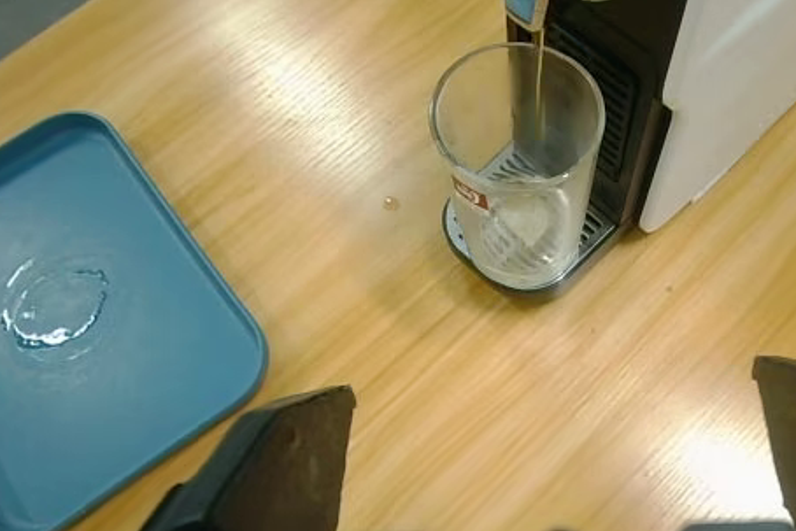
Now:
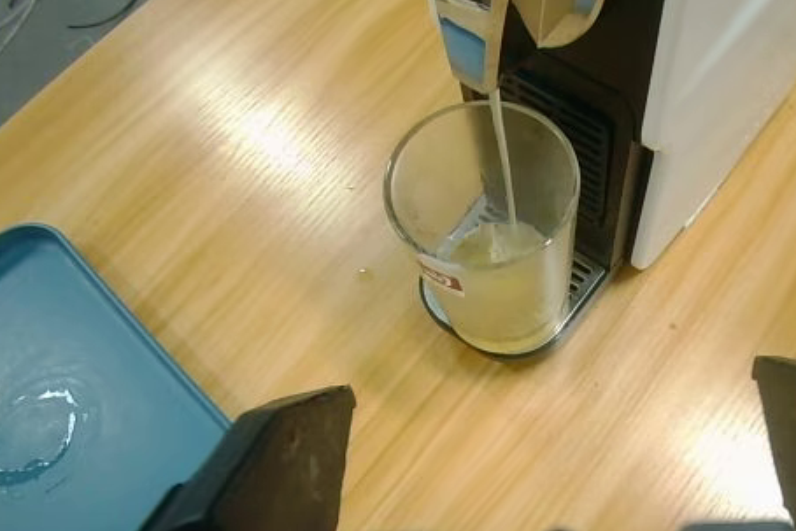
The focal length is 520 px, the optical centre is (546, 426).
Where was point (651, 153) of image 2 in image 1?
[669, 113]
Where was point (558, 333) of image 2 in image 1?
[564, 277]
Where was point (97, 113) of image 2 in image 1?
[156, 19]
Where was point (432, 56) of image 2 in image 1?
[481, 9]
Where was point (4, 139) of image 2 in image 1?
[63, 32]
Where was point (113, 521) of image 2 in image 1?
[130, 393]
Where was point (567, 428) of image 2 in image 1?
[561, 366]
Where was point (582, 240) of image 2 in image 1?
[598, 195]
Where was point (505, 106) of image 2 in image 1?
[546, 49]
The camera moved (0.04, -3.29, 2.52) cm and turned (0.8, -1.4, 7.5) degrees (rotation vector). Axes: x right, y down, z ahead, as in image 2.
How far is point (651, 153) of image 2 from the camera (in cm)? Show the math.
Same point in image 1: (669, 113)
Lens distortion: small
Corrected for the turn = (669, 113) rotated by (-0.8, 1.4, -7.5) degrees = (640, 107)
Shift in y = 107 − 153 = -46 px
Pixels from centre = 107 − 426 = -319 px
Depth = (focal length × move down − pixels from centre × move ahead) ÷ shift = (520 × (-3.29) − (-319) × 2.52) ÷ (-46) = (-1710.8 − (-803.88)) ÷ (-46) = -906.92 ÷ (-46) = 19.7 cm
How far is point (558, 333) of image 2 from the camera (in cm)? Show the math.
Same point in image 1: (564, 277)
Lens distortion: small
Corrected for the turn = (564, 277) rotated by (-0.8, 1.4, -7.5) degrees = (558, 283)
Shift in y = 283 − 333 = -50 px
Pixels from centre = 283 − 426 = -143 px
Depth = (focal length × move down − pixels from centre × move ahead) ÷ shift = (520 × (-3.29) − (-143) × 2.52) ÷ (-50) = (-1710.8 − (-360.36)) ÷ (-50) = -1350.44 ÷ (-50) = 27.0 cm
